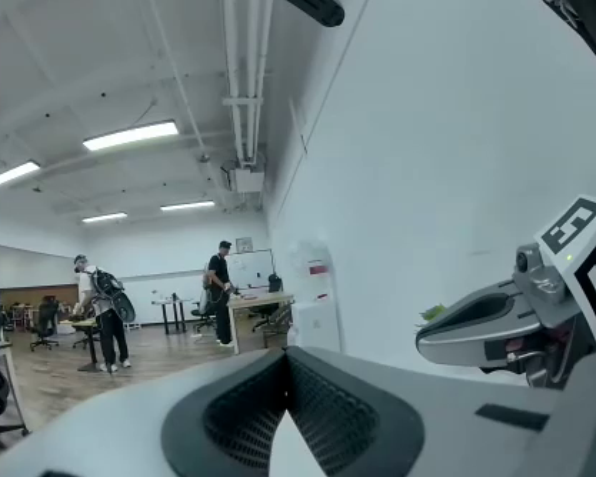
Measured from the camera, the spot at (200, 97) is 2.4 m away.
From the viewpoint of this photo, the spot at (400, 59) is 0.6 m away.
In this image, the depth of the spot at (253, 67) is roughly 1.5 m.
